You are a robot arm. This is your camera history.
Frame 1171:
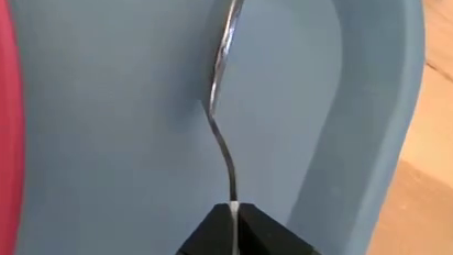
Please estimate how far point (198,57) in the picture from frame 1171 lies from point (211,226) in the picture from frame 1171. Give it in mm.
About 65 mm apart.
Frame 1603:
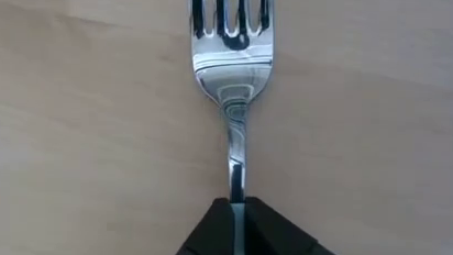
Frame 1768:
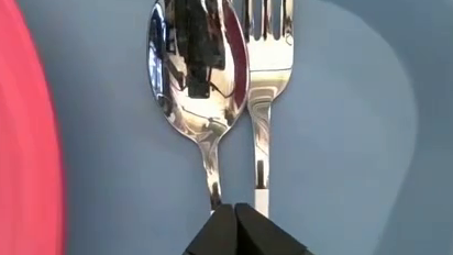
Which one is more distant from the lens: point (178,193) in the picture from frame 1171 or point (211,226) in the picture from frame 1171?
point (178,193) in the picture from frame 1171
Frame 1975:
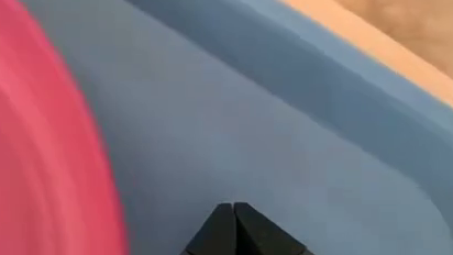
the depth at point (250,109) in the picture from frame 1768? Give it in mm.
Roughly 131 mm from the viewpoint.
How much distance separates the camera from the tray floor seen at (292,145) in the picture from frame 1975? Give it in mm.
I'd estimate 139 mm.
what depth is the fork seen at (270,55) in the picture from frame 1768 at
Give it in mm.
Approximately 133 mm.
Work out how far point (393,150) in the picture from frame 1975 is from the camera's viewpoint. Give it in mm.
135 mm, roughly.
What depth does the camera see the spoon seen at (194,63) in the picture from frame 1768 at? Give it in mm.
The camera is 120 mm from the spoon seen at (194,63) in the picture from frame 1768.
